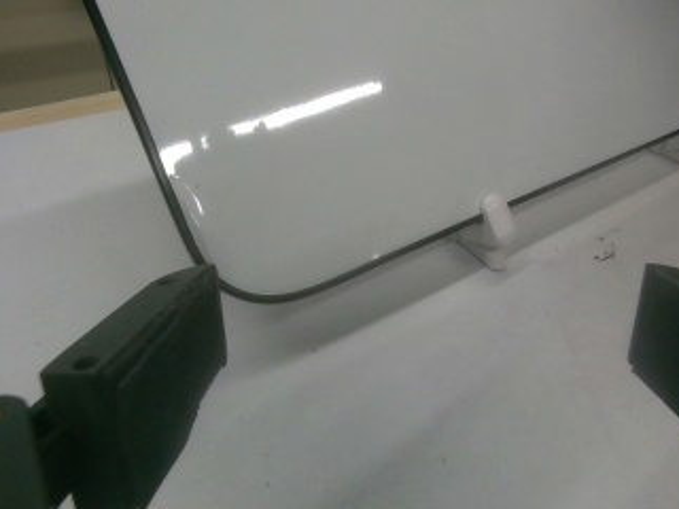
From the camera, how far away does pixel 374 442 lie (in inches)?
6.20

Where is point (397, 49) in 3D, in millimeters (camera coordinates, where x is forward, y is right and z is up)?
(187, 24, 84)

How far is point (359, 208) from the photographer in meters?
0.180

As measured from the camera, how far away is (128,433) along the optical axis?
0.207 ft

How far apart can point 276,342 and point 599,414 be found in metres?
0.125

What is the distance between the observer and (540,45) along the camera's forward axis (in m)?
0.213

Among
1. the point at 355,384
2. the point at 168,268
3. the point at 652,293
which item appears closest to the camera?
the point at 652,293

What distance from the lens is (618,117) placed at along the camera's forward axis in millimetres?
230

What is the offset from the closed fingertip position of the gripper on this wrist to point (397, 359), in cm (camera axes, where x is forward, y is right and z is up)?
(7.0, 0.3, -3.5)

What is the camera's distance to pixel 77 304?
21.3 cm

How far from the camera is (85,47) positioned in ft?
3.655

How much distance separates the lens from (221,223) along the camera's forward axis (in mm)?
164

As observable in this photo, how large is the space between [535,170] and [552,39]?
0.067 metres

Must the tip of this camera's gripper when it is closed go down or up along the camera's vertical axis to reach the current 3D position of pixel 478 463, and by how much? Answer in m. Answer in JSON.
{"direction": "down", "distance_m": 0.063}

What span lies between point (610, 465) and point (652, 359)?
0.085 meters

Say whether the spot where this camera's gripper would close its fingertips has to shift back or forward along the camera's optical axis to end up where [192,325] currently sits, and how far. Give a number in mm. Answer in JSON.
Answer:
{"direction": "back", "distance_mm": 30}

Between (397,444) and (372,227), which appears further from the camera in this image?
(372,227)

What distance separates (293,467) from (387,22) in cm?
17.2

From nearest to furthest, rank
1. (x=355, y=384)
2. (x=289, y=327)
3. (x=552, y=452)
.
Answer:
(x=552, y=452) → (x=355, y=384) → (x=289, y=327)

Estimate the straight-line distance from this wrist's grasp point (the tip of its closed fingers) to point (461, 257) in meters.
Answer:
0.116

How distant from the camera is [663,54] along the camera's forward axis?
0.245m

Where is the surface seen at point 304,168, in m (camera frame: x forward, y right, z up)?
(0.173, -0.013, 0.032)

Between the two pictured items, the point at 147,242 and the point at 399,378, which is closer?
the point at 399,378

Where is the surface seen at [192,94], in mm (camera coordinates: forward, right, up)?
(162, -50, 55)

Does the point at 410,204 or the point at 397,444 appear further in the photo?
the point at 410,204

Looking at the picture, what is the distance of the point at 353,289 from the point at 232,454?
0.084 meters

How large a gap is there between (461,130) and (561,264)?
0.268 feet
